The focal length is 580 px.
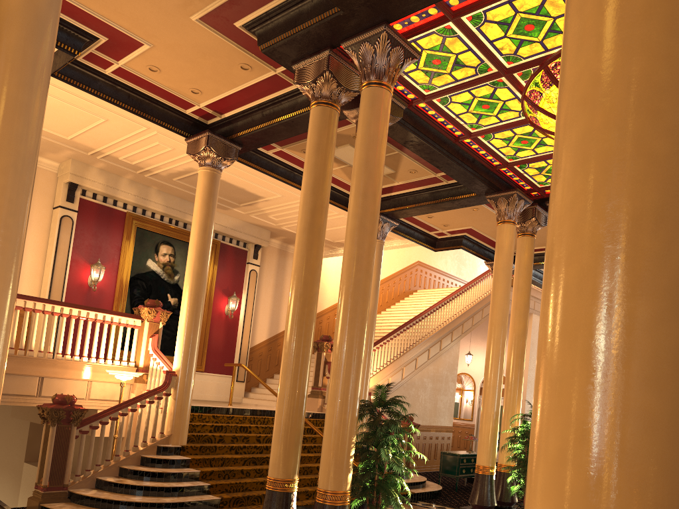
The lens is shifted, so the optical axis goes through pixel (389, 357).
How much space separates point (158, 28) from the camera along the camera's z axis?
7082 millimetres

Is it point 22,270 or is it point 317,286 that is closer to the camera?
point 317,286

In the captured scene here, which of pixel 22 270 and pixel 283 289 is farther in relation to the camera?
pixel 283 289

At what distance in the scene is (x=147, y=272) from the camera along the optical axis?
13.6 metres

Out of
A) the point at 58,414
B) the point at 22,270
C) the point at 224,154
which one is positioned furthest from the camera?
the point at 22,270

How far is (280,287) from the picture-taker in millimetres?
17113

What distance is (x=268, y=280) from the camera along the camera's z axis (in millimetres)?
16744

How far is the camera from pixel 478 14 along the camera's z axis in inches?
248

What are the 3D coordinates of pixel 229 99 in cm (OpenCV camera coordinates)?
(-239, -388, 866)

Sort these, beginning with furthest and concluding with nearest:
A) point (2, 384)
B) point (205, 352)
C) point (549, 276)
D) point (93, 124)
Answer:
point (205, 352)
point (93, 124)
point (2, 384)
point (549, 276)

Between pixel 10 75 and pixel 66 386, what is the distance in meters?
6.36

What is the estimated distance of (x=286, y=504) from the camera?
653 centimetres

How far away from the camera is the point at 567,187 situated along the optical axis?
42.8 inches

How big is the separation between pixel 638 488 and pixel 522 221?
10.8m

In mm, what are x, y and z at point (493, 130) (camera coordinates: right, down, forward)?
(1611, -3454, 8796)

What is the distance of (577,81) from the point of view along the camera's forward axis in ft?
3.61

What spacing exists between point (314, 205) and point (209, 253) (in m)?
3.26

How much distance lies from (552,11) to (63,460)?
8.03m

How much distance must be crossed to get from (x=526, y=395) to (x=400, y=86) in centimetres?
1546

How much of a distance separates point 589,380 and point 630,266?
203mm

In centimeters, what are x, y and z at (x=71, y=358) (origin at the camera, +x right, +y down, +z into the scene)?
(-674, 4, 1238)

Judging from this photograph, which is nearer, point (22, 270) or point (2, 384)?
point (2, 384)

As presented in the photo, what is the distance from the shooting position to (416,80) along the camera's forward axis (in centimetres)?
769
